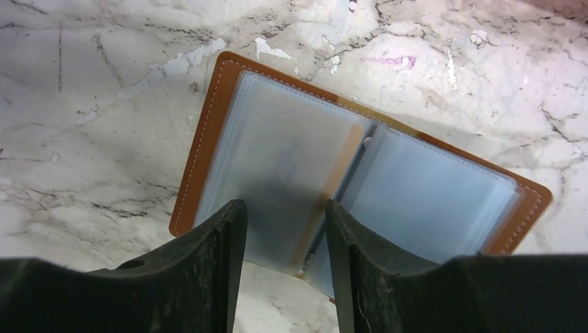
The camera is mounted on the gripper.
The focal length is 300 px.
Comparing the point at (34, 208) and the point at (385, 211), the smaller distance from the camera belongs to the point at (385, 211).
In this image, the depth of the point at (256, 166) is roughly 148 millimetres.
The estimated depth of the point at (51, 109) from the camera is 149 millimetres.
